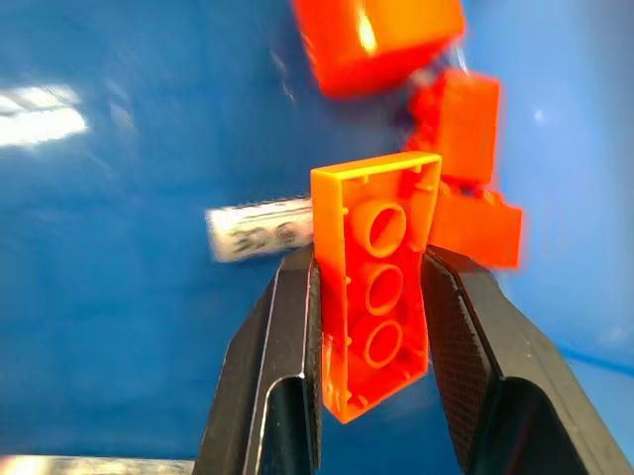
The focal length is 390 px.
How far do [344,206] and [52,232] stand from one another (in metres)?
0.095

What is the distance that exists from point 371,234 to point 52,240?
9.9 cm

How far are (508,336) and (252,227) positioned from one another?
79 mm

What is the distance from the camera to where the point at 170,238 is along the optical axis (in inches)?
4.92

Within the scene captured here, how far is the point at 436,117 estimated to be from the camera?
0.375 feet

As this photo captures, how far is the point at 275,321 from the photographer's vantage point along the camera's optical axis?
68 millimetres

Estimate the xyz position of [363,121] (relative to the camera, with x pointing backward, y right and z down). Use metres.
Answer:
(-0.134, 0.018, -0.040)

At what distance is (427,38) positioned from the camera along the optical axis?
9.7 cm

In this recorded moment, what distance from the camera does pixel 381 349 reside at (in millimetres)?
98

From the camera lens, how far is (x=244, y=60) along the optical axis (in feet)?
0.426

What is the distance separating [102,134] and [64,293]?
5.1cm

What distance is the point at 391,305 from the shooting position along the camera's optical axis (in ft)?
0.306

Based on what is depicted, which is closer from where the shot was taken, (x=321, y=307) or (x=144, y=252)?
(x=321, y=307)

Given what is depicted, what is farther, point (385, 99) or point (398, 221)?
point (385, 99)

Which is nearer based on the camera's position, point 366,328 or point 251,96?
point 366,328

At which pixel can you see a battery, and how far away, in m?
(260, 233), 0.122 m

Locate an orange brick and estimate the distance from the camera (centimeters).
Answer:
[375, 288], 9.4 centimeters

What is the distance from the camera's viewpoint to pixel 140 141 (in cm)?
12.5

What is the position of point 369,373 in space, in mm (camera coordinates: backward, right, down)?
(-100, 15, 35)
